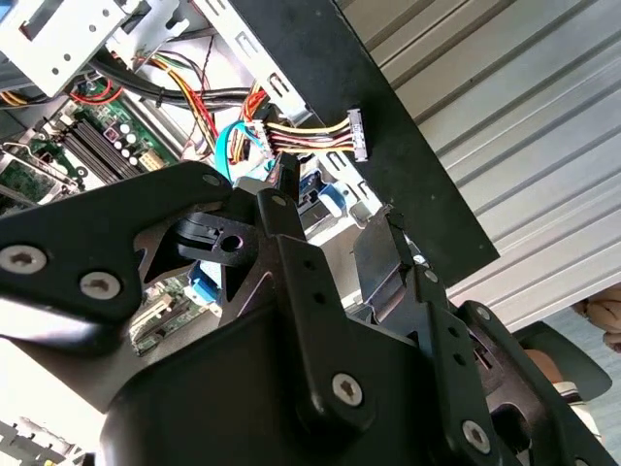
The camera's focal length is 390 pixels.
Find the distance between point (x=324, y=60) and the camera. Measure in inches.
7 in
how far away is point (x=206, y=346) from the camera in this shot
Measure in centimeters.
6 cm
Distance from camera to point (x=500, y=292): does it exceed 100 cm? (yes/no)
no
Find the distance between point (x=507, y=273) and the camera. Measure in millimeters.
436 mm
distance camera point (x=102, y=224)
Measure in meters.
0.07 m
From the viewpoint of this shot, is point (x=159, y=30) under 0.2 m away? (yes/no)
no
